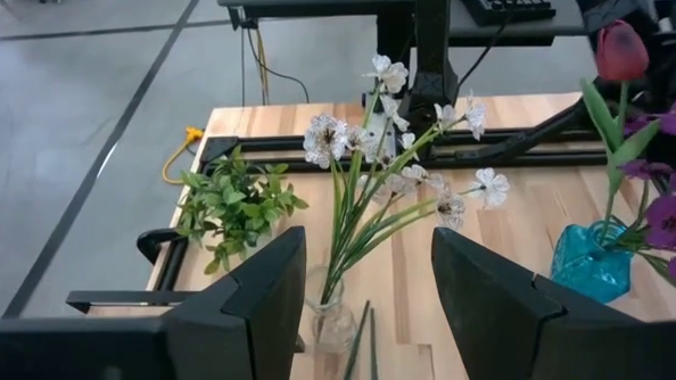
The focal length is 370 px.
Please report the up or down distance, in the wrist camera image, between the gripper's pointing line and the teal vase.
The up/down offset of the teal vase from the tool axis, in the gripper's frame, is 18.4 cm down.

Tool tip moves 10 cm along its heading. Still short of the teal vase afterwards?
Yes.

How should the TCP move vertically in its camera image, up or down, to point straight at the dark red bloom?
In the camera picture, the vertical way to aim at the dark red bloom is up.

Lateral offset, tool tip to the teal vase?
The horizontal offset in the image from the tool tip to the teal vase is 28.5 cm right.

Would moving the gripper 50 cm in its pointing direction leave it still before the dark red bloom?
No.

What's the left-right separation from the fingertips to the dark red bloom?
To line the gripper up with the dark red bloom, it needs to move 25.3 cm right.

